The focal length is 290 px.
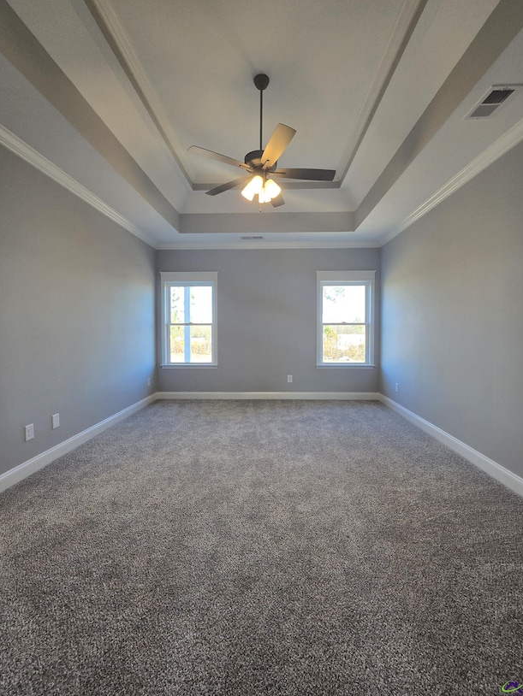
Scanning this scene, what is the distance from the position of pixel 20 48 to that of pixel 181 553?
9.80ft

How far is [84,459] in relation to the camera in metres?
2.68

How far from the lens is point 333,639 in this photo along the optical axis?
1.11 metres

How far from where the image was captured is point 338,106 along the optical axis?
2.56 m

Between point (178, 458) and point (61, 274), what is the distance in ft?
6.76

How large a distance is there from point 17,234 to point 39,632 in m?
2.50

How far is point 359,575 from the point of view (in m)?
1.42

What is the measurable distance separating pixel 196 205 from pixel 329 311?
2.72m

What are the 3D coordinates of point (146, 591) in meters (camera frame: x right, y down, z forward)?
(-0.52, 1.10, 1.32)

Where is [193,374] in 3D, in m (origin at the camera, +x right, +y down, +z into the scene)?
(-1.19, 0.45, 5.00)

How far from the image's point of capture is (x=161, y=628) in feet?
3.78

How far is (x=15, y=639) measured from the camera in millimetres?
1106

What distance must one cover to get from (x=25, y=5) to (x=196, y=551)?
3.14m

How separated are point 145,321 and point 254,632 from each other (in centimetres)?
417

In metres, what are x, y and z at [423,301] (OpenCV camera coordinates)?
(1.96, -0.57, 3.51)

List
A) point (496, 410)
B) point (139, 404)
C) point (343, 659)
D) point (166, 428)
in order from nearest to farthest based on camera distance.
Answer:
point (343, 659) → point (496, 410) → point (166, 428) → point (139, 404)

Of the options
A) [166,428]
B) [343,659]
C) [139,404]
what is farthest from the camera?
[139,404]

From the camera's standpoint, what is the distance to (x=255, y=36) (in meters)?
1.93

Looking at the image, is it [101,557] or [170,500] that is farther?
[170,500]

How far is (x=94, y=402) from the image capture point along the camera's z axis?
3.24 meters

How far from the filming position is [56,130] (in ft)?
6.83

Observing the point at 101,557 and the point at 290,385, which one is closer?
the point at 101,557

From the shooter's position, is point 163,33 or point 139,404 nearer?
point 163,33
